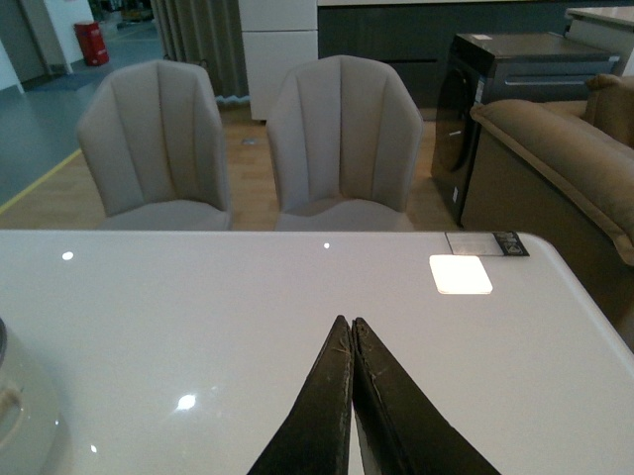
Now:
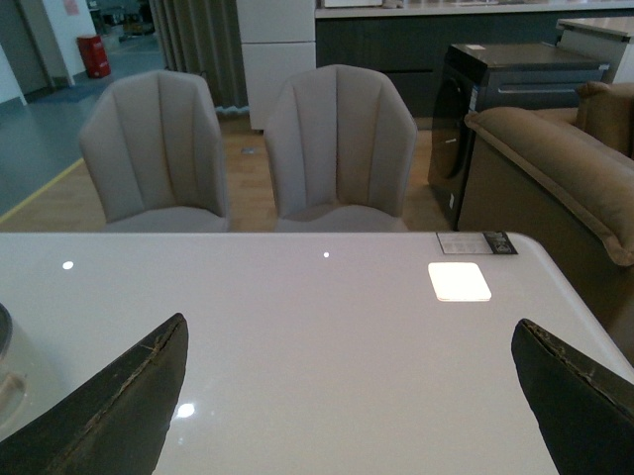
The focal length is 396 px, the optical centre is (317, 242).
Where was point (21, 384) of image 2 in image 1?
[17, 399]
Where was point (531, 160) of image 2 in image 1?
[539, 155]
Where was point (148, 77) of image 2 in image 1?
[147, 67]
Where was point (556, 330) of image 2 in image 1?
[569, 335]
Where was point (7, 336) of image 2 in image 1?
[2, 349]
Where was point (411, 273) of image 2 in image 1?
[419, 274]
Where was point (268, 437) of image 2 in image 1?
hidden
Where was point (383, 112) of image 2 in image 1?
[389, 105]
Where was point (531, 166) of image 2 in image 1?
[539, 161]
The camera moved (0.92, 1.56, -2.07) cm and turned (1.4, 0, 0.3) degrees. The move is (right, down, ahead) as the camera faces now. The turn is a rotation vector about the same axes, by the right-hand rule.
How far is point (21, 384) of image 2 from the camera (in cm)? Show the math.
In image 1: (17, 399)
Lens distortion: small
Corrected for the turn = (17, 399) rotated by (-1.4, 0, -0.3) degrees = (15, 412)
Parallax in y = 412 - 384 = 28 px
Pixels from centre = 412 - 242 = 170 px
Depth = (focal length * move down - pixels from centre * move ahead) / parallax = (396 * 1.56 - 170 * (-2.07)) / 28 = (617.76 - (-351.9)) / 28 = 969.66 / 28 = 34.6 cm
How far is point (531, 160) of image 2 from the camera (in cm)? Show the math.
In image 1: (539, 155)
Lens distortion: small
Corrected for the turn = (539, 155) rotated by (-1.4, 0, -0.3) degrees = (537, 164)
Parallax in x = 537 - 531 = 6 px, too small to triangulate
Estimated depth ≈ 126.2 cm
